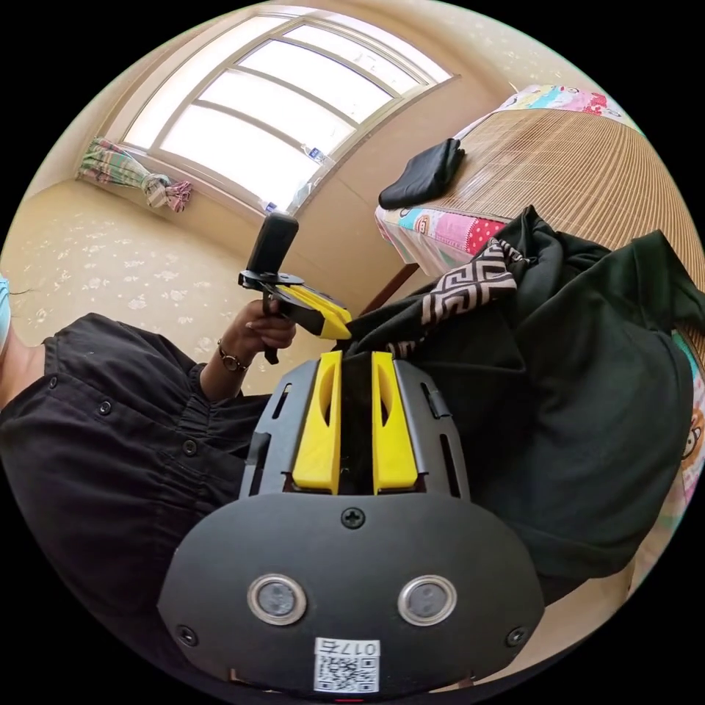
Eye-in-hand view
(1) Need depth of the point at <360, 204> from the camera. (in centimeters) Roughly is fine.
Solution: 121 cm.
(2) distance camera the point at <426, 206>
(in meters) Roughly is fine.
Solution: 0.52 m.
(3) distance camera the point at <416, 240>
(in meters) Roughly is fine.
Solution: 0.63 m.
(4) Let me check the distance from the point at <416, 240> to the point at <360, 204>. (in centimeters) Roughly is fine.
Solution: 91 cm.
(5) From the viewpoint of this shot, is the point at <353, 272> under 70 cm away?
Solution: No.
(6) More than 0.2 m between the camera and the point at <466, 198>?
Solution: Yes.
